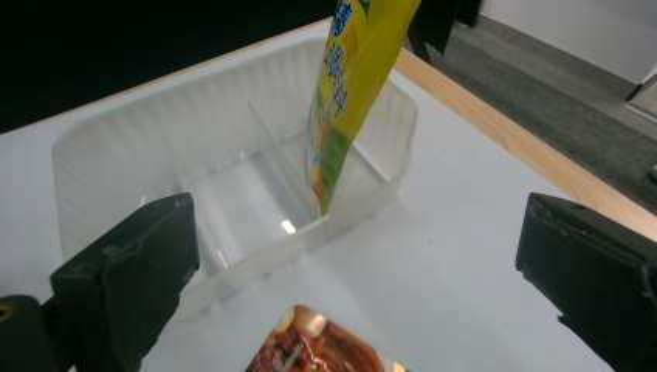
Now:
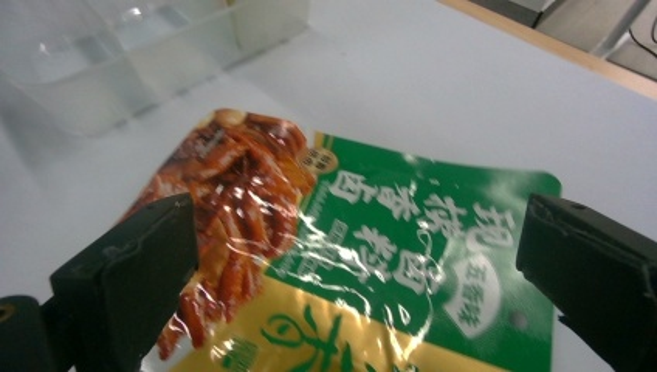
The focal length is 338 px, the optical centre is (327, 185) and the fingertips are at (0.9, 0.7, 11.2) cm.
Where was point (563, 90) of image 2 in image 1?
out of view
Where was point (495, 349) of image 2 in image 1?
out of view
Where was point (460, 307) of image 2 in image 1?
out of view
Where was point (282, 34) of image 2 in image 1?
[370, 211]
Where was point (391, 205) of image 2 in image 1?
out of view
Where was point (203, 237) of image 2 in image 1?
out of view
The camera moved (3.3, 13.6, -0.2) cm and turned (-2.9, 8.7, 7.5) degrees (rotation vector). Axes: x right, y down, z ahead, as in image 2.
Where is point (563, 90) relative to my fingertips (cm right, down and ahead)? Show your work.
Match in image 1: out of view, so can't triangulate
Estimated depth ≈ 26.3 cm
Right of the camera ≈ 18.5 cm
Down from the camera ≈ -7.5 cm
From the fingertips = (right, down, depth) - fingertips = (18.5, -7.5, 26.3) - (0.9, 0.7, 11.2) = (17.6, -8.2, 15.1) cm
Between the fingers? no
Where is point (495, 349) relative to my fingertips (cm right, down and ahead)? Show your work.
Match in image 1: out of view, so can't triangulate
Estimated depth ≈ 14.8 cm
Right of the camera = (x - centre x) × depth / focal length = (495 - 327) × 14.8 / 338 = 7.4 cm
Down from the camera = (y - centre y) × depth / focal length = (349 - 185) × 14.8 / 338 = 7.2 cm
From the fingertips = (right, down, depth) - fingertips = (7.4, 7.2, 14.8) - (0.9, 0.7, 11.2) = (6.5, 6.5, 3.6) cm
Between the fingers? no
